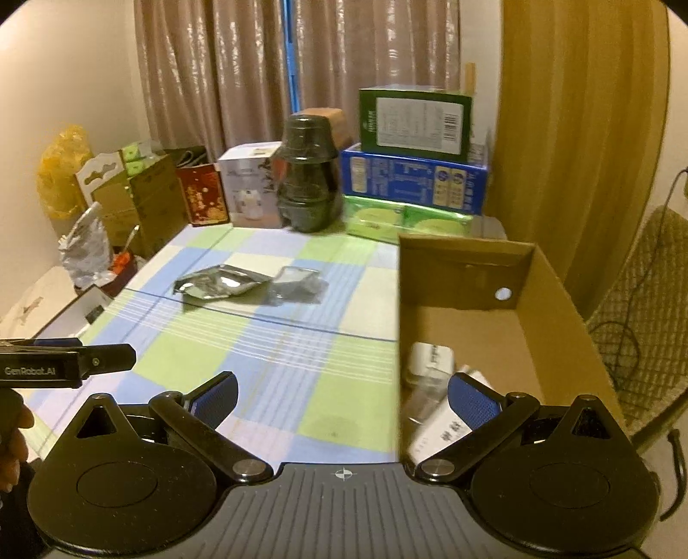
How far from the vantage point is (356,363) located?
43.3 cm

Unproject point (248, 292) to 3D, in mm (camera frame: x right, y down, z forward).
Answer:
(-167, -9, 559)

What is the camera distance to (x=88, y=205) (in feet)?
3.734

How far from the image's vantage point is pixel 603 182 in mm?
586

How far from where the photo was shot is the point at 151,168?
3.805ft

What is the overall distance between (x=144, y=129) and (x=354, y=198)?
6.174 ft

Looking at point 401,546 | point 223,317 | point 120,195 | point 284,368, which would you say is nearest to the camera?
point 401,546

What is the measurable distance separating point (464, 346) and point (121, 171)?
5.712 feet

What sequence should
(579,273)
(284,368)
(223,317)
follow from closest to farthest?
(284,368) < (223,317) < (579,273)

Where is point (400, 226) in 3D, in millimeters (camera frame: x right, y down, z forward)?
(115, -141, 618)

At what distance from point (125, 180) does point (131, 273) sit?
39.9 centimetres

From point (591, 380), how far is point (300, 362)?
36.5cm

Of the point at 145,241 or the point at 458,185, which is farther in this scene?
the point at 145,241

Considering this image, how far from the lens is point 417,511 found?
1.78 inches

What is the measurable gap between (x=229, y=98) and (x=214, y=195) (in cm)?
110.5

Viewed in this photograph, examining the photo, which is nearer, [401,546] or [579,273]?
[401,546]

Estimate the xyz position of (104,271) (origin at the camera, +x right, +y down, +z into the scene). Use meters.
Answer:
(-0.971, -0.109, 1.048)

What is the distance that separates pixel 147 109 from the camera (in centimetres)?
150.4

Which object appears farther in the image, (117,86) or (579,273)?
(117,86)

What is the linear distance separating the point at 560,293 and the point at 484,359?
0.144 metres

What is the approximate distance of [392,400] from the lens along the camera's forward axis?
1.257ft

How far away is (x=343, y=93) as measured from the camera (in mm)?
1322

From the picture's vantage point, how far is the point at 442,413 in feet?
0.910
